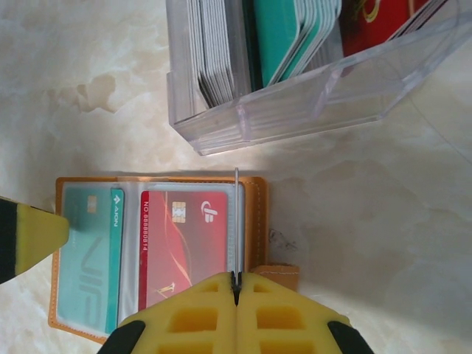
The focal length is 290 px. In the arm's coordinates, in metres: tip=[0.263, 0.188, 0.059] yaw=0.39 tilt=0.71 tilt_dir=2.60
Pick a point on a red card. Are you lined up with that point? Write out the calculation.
Red card: pixel (184, 224)
Where the gripper would land if it went straight down: (277, 267)
Error right in the picture ≈ -0.050 m
Error up in the picture ≈ 0.018 m
Picture right, in the arm's axes = (cos(yaw), sin(yaw)) = (cos(0.39), sin(0.39)) = (0.925, 0.380)
Picture up, in the arm's axes = (-sin(yaw), cos(yaw)) = (-0.380, 0.925)
Move = error right × picture right + error up × picture up = -0.050 × (0.925, 0.380) + 0.018 × (-0.380, 0.925) = (-0.053, -0.002) m
Target = tip + move = (0.263, 0.188) + (-0.053, -0.002) = (0.210, 0.186) m
Distance to move = √((-0.053)² + (-0.002)²) = 0.053 m
Lined up (within 0.02 m)? 0.053 ≥ 0.02, so no
